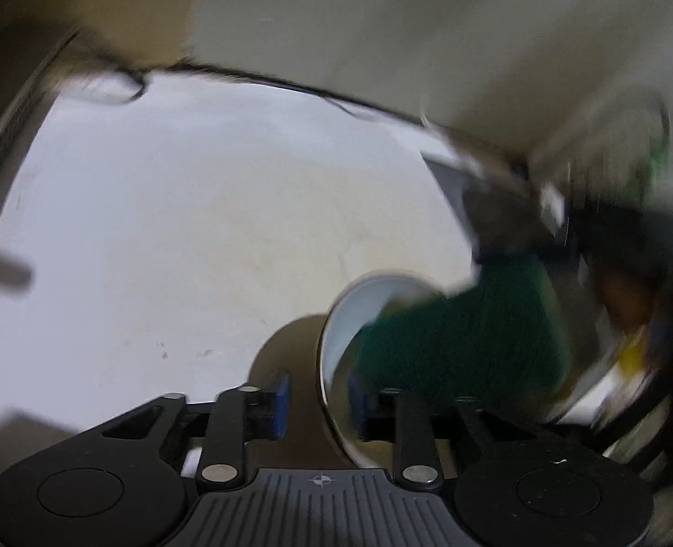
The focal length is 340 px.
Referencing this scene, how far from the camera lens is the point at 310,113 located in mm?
344

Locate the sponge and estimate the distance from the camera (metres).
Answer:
[462, 331], 0.149 metres

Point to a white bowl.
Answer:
(362, 313)

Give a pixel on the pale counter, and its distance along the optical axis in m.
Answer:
(165,249), 0.195 m

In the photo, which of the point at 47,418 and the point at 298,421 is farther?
the point at 298,421

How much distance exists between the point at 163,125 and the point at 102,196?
0.09 meters

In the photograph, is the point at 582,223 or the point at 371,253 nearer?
the point at 582,223

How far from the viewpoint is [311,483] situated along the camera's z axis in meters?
0.06

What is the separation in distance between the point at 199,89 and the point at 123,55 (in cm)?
9.4

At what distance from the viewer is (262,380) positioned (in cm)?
18.5

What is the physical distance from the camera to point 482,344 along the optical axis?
0.467ft

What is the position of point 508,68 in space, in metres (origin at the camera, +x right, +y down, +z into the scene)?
(0.246, -0.293, 0.377)

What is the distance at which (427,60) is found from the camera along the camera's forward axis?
0.36m

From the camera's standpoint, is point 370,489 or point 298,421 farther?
point 298,421

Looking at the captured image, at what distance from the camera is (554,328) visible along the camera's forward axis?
5.01 inches

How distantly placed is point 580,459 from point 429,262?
26.1cm

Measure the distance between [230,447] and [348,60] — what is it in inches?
15.61

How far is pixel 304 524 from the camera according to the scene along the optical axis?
4.6cm

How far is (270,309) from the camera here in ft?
0.69

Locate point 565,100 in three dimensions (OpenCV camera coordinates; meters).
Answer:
(0.403, -0.309, 0.444)
